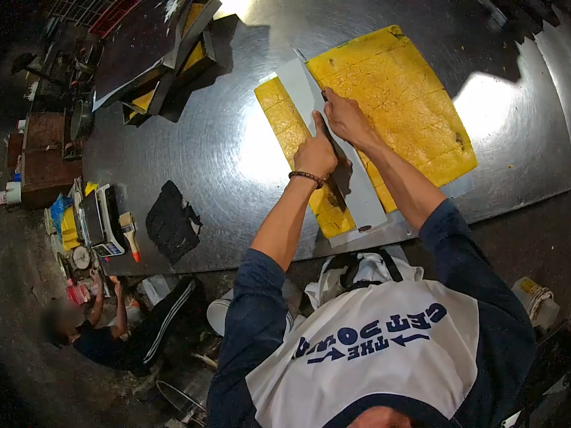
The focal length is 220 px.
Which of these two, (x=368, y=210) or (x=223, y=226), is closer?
(x=368, y=210)

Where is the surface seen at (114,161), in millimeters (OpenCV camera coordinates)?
(-783, -234, 752)

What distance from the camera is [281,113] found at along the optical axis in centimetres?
48.8

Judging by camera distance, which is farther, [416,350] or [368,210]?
[368,210]

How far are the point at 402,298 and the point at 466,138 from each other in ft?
1.33

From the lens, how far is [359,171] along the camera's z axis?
1.449 feet

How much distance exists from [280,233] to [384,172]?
0.20 metres

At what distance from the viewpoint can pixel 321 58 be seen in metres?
0.44

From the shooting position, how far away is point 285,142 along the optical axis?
499mm

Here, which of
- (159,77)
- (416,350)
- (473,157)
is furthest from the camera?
(159,77)

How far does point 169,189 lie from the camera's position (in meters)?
0.66

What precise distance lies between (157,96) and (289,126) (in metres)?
0.42

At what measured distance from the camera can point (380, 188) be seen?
45.9 cm

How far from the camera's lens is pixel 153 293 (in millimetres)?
1479

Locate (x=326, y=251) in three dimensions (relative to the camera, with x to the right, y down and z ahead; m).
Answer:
(0.103, 0.096, 0.551)

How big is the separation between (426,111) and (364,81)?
0.533 feet

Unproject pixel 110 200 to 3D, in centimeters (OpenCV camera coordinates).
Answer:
(-79.2, -5.7, 75.3)

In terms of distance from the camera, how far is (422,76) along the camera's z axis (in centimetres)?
36.9

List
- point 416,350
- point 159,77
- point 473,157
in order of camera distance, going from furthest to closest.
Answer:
point 159,77 → point 473,157 → point 416,350

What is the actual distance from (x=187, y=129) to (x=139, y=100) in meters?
0.21

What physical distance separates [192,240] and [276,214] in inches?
16.89

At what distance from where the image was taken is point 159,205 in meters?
0.68

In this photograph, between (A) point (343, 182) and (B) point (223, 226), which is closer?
(A) point (343, 182)
